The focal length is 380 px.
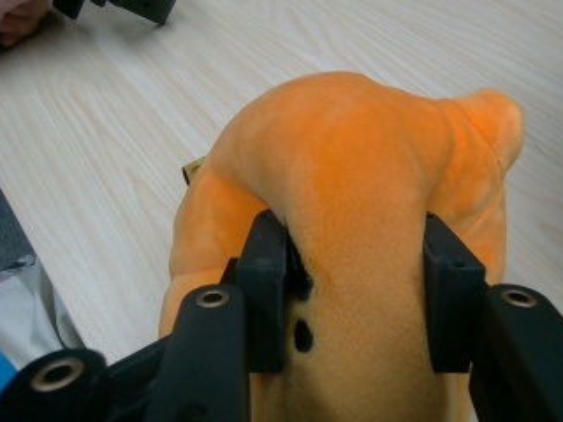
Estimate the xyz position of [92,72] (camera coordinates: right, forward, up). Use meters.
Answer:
(-0.145, 0.305, 0.106)

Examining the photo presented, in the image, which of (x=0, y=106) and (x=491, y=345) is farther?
(x=0, y=106)

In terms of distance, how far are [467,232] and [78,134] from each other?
262 millimetres

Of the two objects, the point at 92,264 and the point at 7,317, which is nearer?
the point at 92,264

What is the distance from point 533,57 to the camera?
0.971ft

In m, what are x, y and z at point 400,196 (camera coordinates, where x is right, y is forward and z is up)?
(0.025, 0.078, 0.003)

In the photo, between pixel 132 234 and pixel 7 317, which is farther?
pixel 7 317

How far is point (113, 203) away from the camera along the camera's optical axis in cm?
24.6

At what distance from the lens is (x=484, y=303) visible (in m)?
0.068

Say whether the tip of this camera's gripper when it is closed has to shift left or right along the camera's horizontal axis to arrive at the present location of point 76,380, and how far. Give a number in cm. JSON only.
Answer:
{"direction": "left", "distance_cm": 4.7}

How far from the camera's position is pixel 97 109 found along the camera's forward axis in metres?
0.285

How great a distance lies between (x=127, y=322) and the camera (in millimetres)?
208

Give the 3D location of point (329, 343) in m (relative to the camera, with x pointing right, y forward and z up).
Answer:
(0.010, 0.073, -0.026)

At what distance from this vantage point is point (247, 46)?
31.4cm

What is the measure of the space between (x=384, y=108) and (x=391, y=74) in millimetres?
229

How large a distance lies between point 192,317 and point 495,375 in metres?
0.054

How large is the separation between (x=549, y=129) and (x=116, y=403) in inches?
12.10

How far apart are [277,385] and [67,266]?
0.191 meters

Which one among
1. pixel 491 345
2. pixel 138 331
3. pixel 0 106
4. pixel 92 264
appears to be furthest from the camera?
pixel 0 106

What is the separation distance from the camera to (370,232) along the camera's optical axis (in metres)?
0.075

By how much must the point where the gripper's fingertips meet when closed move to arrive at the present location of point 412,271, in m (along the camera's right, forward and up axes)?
(0.009, -0.036, -0.006)

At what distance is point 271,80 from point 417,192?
0.775 ft

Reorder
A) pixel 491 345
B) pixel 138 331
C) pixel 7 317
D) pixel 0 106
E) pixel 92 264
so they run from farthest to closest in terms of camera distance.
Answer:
1. pixel 0 106
2. pixel 7 317
3. pixel 92 264
4. pixel 138 331
5. pixel 491 345

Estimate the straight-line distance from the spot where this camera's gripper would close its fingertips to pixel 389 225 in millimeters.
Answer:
36

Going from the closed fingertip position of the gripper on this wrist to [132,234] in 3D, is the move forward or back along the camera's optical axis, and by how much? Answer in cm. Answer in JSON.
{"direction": "forward", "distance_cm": 12.3}

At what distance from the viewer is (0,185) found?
0.838ft

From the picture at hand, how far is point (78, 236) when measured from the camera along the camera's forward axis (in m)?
0.235
